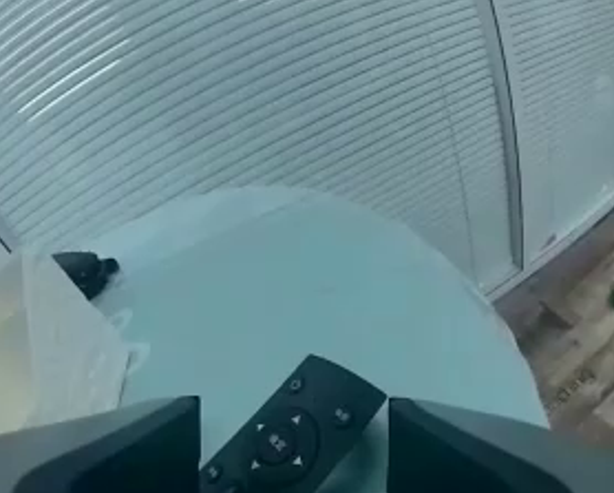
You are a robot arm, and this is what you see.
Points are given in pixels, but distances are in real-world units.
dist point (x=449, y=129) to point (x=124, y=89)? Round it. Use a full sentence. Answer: A string stretched from point (x=449, y=129) to point (x=124, y=89) would measure 0.64 m.
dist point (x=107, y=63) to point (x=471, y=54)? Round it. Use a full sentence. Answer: A string stretched from point (x=107, y=63) to point (x=471, y=54) would measure 0.69 m.
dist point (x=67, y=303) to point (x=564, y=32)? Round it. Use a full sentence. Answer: A string stretched from point (x=67, y=303) to point (x=564, y=32) would measure 1.08 m.
